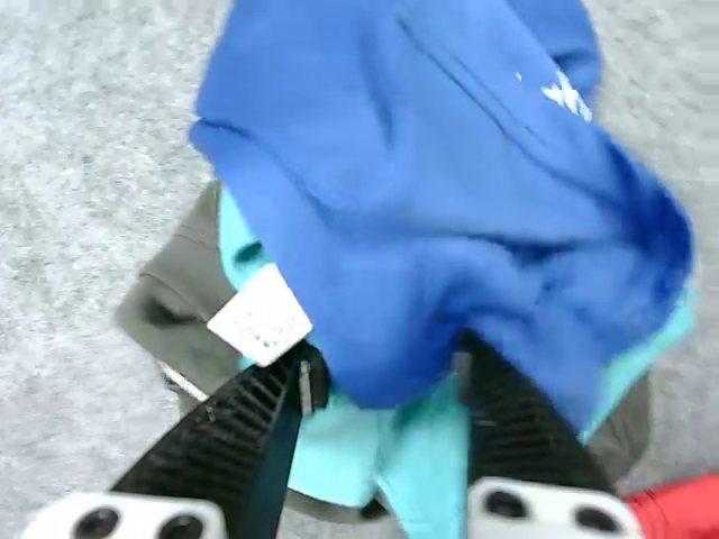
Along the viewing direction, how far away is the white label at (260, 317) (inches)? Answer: About 4.7 in.
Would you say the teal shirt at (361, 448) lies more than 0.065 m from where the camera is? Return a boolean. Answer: True
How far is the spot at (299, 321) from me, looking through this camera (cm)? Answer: Somewhere near 12.1 cm.
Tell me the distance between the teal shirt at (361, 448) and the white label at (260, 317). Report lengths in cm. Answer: My estimate is 5.8 cm.
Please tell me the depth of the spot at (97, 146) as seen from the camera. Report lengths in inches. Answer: Around 8.1 in.
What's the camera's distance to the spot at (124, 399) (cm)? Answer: Around 21.0 cm.
